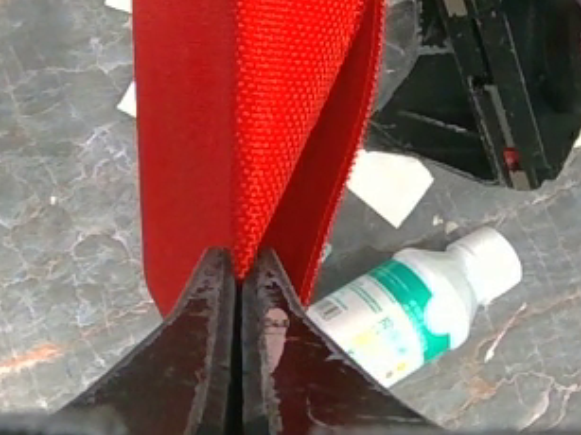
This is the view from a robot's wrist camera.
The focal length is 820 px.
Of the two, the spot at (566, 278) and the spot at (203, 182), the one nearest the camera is the spot at (203, 182).
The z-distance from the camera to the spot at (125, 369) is four inches.
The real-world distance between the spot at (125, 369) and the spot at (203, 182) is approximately two inches.
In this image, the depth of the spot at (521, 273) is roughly fifteen inches.
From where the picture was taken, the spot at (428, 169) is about fifteen inches away.
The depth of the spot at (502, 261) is fourteen inches.
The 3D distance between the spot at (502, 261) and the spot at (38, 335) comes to eight inches.
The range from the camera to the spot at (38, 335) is thirteen inches.
